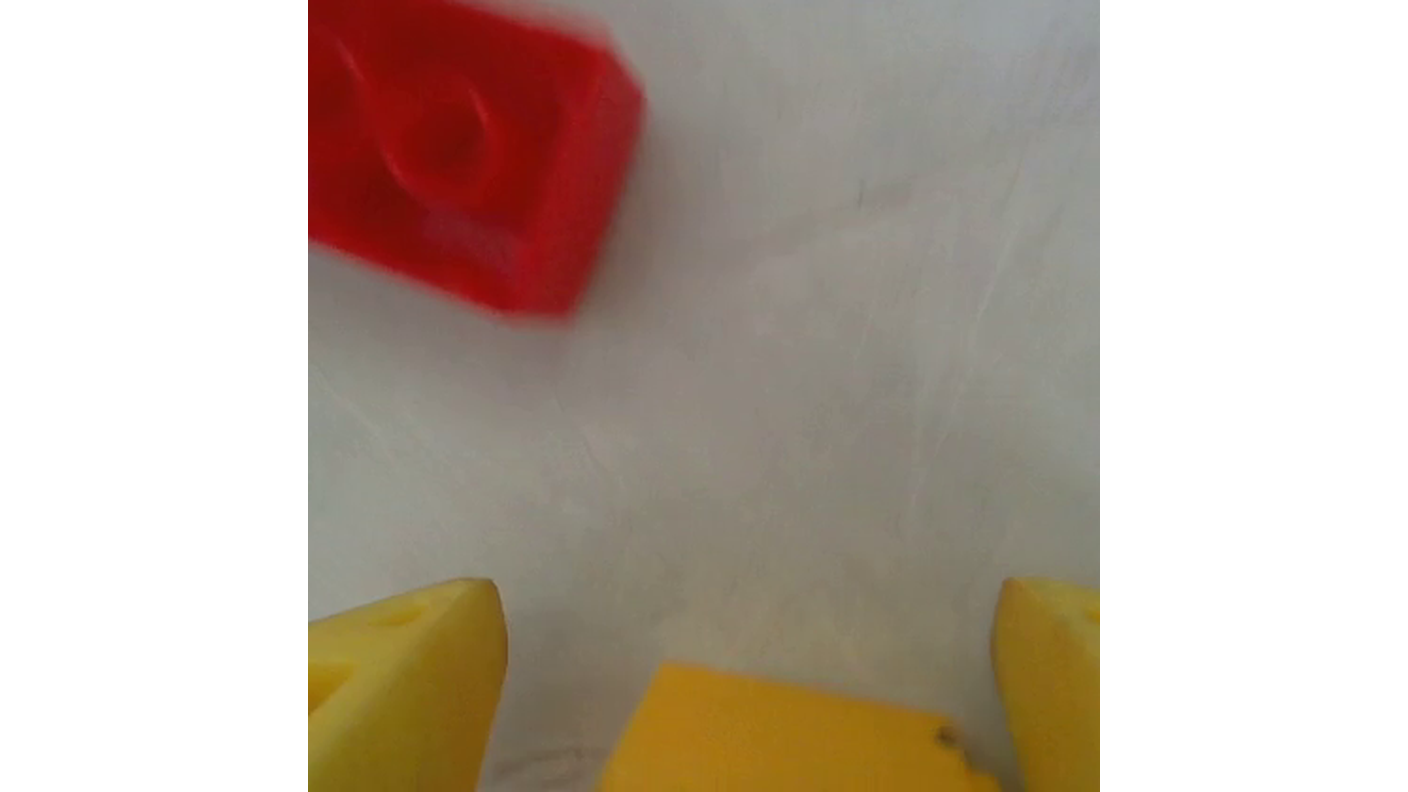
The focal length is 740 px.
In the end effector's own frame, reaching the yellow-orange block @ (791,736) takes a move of 1 centimeter to the right, 1 centimeter down and 1 centimeter back.
